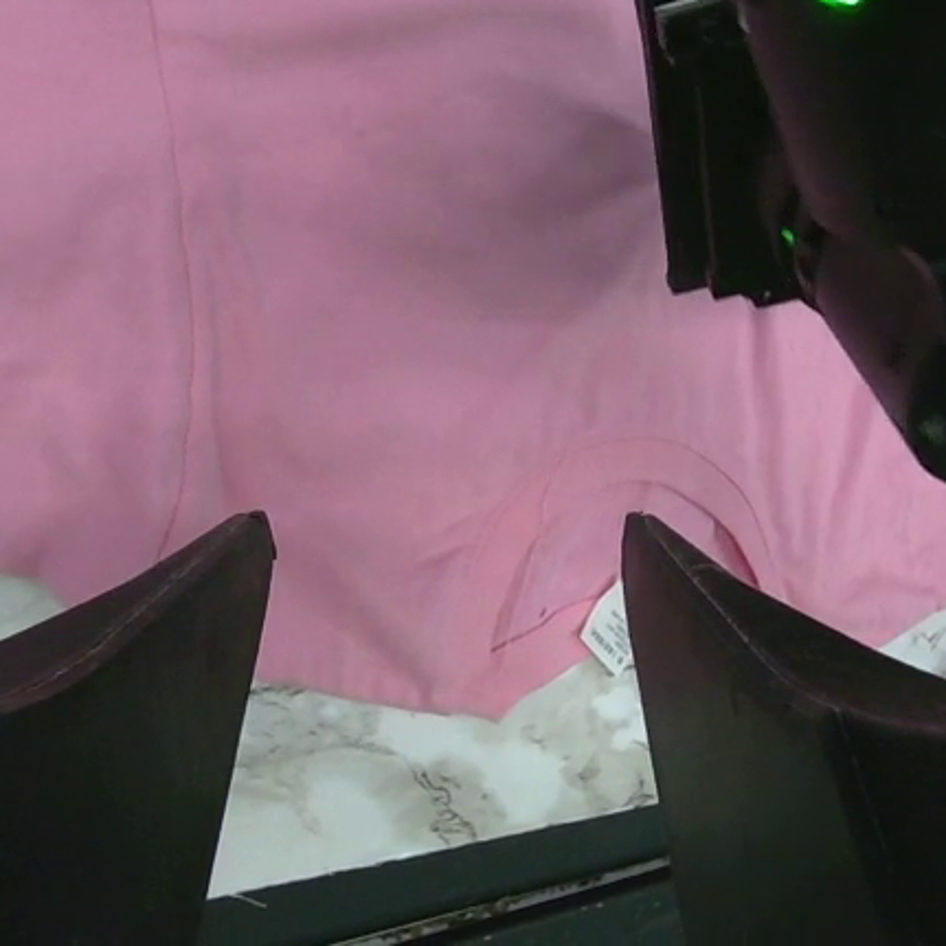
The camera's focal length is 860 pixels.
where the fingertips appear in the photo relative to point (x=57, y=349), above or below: Below.
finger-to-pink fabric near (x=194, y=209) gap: 0.153 m.
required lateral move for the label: Right.
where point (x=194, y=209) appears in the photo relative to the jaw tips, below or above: Above.
